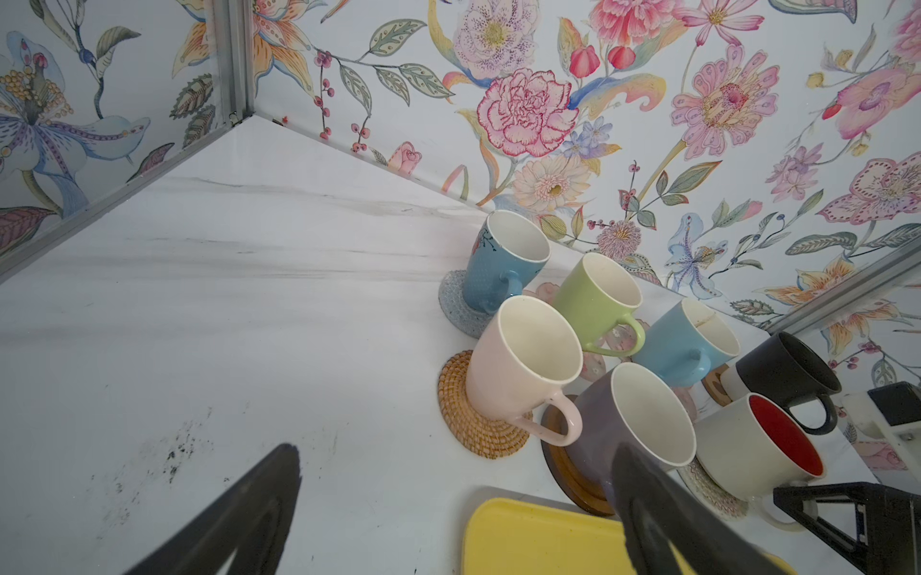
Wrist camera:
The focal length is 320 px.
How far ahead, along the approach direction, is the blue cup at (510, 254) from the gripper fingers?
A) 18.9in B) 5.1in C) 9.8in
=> C)
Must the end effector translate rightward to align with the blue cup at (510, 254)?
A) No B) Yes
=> B)
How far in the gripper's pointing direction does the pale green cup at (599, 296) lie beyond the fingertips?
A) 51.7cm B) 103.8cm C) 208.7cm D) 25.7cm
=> D)
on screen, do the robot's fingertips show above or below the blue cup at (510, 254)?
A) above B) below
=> B)
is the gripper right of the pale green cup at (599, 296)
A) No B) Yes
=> A)
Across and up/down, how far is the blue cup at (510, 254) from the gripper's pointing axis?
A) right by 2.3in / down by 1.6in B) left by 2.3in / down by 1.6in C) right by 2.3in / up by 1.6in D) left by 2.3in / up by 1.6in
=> A)
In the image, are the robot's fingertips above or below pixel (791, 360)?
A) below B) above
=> A)
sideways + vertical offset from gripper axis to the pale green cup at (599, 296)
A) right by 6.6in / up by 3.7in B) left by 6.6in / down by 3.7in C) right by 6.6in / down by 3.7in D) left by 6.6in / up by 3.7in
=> C)
